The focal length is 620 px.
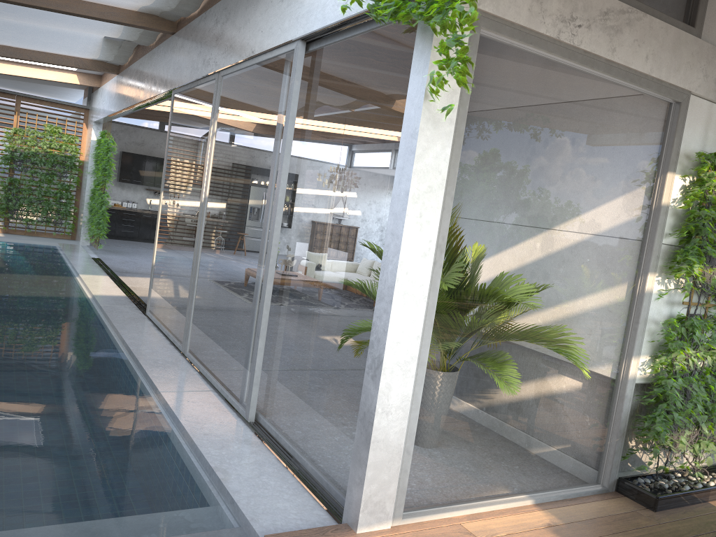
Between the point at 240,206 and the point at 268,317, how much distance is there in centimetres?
103

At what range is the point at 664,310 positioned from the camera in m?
4.17

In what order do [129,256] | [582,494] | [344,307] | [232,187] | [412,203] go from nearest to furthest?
[412,203] → [344,307] → [582,494] → [232,187] → [129,256]

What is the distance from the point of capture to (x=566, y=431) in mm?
3888

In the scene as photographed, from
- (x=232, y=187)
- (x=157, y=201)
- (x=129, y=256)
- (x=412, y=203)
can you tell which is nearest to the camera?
(x=412, y=203)

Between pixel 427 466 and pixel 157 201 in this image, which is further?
pixel 157 201

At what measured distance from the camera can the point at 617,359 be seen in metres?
4.03

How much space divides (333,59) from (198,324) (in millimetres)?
2872

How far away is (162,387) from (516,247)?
10.2 feet

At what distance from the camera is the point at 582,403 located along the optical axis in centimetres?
392

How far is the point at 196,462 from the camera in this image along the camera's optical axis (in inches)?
152

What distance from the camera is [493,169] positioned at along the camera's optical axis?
10.7ft

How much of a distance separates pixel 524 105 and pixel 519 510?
7.62 ft

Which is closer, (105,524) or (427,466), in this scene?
(105,524)

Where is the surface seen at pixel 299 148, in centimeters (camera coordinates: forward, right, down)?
(433, -41, -84)

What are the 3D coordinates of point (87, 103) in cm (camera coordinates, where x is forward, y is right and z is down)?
(1434, -627, -382)

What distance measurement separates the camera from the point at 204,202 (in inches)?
231

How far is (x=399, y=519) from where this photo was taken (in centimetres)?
326

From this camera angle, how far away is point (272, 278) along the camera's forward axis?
441 centimetres

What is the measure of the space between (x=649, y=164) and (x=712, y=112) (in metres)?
0.67

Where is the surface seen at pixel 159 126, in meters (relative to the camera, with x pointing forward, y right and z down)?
(16.88, -5.40, -3.87)

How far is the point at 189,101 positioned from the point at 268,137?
252 centimetres
